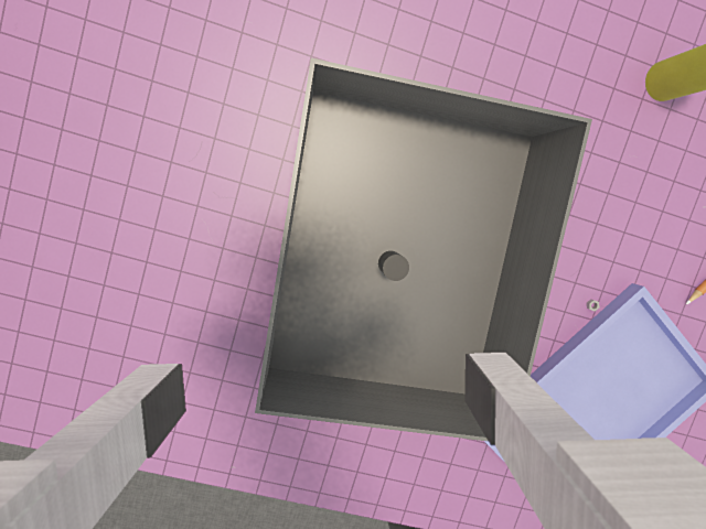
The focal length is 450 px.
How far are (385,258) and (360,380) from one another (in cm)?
12.0

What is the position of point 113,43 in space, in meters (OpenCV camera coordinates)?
(-0.190, -0.175, 0.361)

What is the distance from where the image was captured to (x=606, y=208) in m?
0.421

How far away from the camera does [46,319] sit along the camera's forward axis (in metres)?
0.388

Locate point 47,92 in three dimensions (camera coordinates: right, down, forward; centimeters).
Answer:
(-24.3, -13.7, 36.2)

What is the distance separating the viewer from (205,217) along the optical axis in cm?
38.8

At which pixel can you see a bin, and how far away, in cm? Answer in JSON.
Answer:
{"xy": [429, 207], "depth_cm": 40.2}

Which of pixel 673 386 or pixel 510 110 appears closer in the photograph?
pixel 510 110

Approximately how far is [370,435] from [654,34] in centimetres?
44.5

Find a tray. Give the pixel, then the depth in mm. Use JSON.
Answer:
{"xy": [626, 371], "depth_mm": 446}

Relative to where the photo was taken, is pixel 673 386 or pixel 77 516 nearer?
pixel 77 516

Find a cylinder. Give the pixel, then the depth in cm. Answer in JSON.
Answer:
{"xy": [677, 75], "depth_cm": 37.1}

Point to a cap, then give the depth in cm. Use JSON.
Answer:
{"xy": [393, 266], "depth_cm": 37.9}

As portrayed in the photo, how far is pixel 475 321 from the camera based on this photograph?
42.3 centimetres

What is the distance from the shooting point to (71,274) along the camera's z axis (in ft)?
1.261

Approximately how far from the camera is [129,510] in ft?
4.428

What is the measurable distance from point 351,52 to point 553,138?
0.179m

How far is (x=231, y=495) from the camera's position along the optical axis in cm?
137.3

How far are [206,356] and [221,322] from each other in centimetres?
3.4

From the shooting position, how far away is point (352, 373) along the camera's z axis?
419mm

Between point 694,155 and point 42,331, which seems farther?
point 694,155

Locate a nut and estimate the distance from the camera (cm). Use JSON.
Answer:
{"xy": [595, 306], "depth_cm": 43.2}
